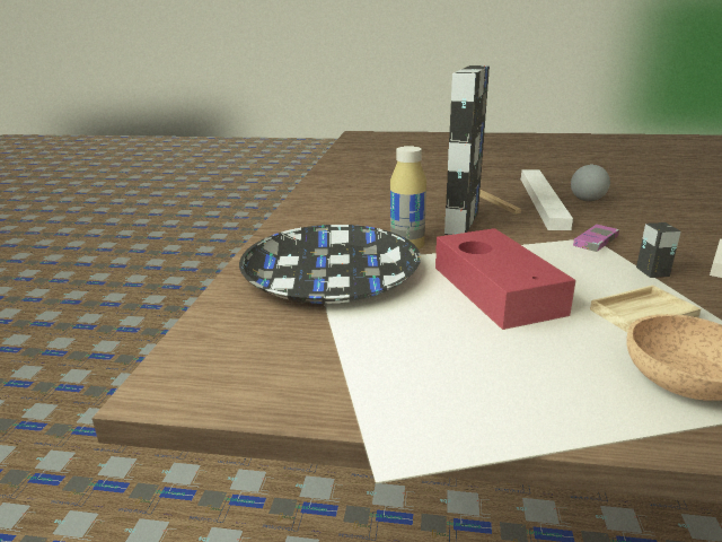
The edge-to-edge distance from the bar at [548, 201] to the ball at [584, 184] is 2.8 cm.
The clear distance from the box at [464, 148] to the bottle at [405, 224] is 3.8 cm.
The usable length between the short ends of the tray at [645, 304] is 7.7 cm.
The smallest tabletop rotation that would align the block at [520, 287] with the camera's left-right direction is 72 deg.
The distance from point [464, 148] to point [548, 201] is 19.9 cm.
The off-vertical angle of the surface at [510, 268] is 90 deg.
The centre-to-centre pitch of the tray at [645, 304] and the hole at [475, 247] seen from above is 17.3 cm.
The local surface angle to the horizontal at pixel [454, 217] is 90 deg.
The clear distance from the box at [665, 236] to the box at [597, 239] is 5.4 cm.
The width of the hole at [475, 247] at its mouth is 3.7 cm.
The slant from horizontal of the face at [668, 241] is 90 deg.
